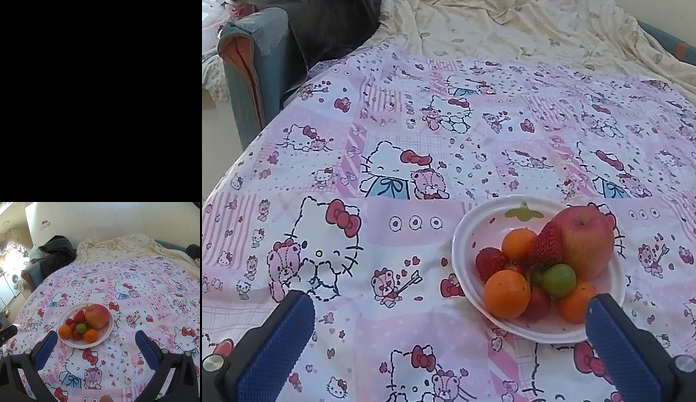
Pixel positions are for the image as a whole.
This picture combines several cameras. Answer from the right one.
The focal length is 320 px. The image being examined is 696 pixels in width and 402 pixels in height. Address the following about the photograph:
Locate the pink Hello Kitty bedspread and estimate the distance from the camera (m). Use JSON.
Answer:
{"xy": [395, 160], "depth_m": 0.442}

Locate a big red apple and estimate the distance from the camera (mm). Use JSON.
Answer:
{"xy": [585, 237], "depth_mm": 297}

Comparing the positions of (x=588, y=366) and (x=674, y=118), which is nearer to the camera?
(x=588, y=366)

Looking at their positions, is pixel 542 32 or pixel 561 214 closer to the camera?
pixel 561 214

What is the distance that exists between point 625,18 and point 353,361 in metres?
1.654

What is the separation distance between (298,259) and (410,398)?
0.563ft

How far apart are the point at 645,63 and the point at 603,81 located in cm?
42.1

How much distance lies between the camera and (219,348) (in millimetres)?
193

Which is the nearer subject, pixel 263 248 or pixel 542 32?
pixel 263 248

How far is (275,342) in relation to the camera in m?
0.077

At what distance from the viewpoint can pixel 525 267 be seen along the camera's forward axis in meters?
0.314

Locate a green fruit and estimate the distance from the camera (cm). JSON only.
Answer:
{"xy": [559, 280], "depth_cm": 28.0}

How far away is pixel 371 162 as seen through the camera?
42.4 cm

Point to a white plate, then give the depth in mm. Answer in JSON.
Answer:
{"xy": [470, 227], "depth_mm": 355}

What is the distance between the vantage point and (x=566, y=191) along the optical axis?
16.87 inches

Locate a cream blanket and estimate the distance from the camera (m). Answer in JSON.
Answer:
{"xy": [525, 19], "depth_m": 1.228}

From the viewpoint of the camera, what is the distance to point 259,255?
0.286 meters

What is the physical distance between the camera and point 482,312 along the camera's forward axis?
26.9 cm

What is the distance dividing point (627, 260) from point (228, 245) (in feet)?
1.551

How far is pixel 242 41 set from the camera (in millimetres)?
370

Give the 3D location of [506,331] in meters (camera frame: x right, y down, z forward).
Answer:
(0.053, 0.120, 0.274)

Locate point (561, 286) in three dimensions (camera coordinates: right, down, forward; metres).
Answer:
(0.106, 0.080, 0.279)
